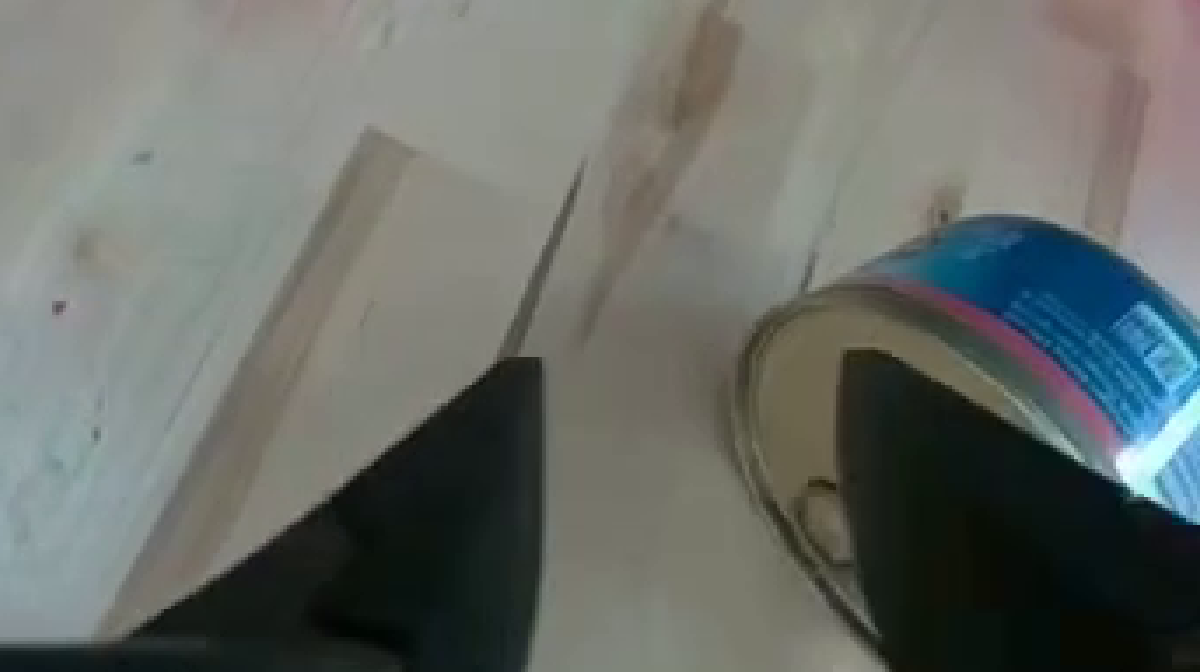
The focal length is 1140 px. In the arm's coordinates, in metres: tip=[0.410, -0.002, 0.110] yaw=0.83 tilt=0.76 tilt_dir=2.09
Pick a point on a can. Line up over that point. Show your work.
Can: at (1012, 306)
Going straight down, the gripper lands at: (488, 528)
Offset right in the picture ~ 0.068 m
Offset up in the picture ~ 0.028 m
Picture right, in the arm's axes = (cos(yaw), sin(yaw)) = (cos(0.83), sin(0.83)) = (0.675, 0.738)
Picture up, in the arm's axes = (-sin(yaw), cos(yaw)) = (-0.738, 0.675)
Move = offset right * picture right + offset up * picture up = 0.068 * (0.675, 0.738) + 0.028 * (-0.738, 0.675) = (0.025, 0.069) m
Target = tip + move = (0.410, -0.002) + (0.025, 0.069) = (0.435, 0.067) m
Length of the move = sqrt(0.025**2 + 0.069**2) = 0.073 m
Lined up before the move (within 0.02 m)? 0.073 >= 0.02, so no
